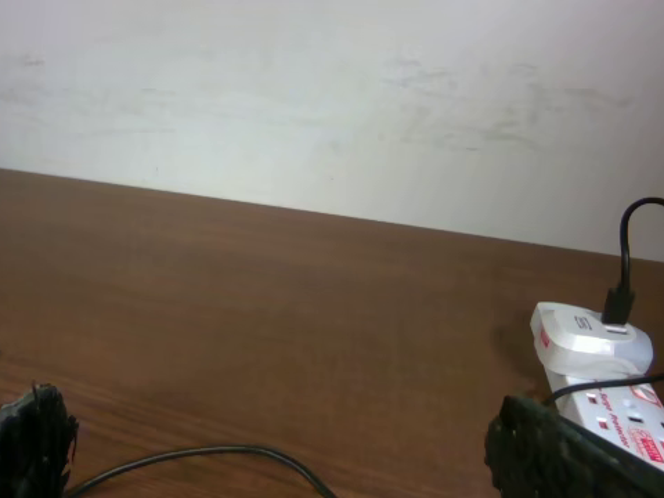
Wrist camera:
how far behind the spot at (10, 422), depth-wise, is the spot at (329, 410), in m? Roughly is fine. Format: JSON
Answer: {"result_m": 0.26}
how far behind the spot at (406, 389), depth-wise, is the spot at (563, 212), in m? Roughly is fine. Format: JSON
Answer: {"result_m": 0.24}
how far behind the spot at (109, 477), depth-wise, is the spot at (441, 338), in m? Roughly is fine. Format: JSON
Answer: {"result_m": 0.16}
